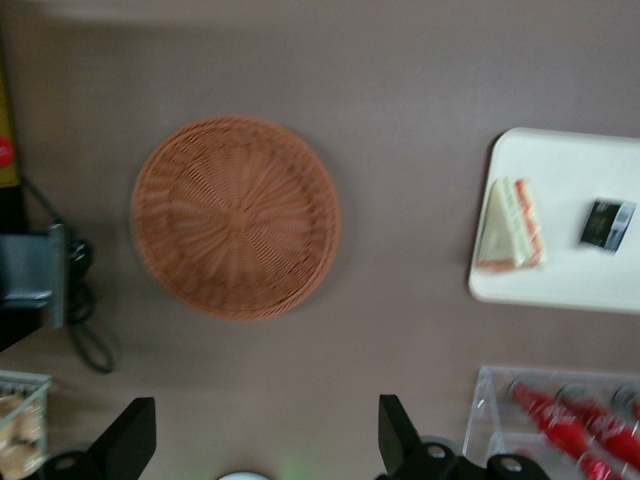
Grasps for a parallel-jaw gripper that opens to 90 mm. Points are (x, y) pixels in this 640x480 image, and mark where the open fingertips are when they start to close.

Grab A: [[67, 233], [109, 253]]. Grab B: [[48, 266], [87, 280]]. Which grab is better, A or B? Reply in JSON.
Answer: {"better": "B", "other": "finger_hits_object"}

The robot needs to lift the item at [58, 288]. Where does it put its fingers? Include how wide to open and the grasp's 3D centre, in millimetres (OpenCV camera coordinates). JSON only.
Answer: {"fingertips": [[48, 283], [89, 302]], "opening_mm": 64, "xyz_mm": [-383, 72, 582]}

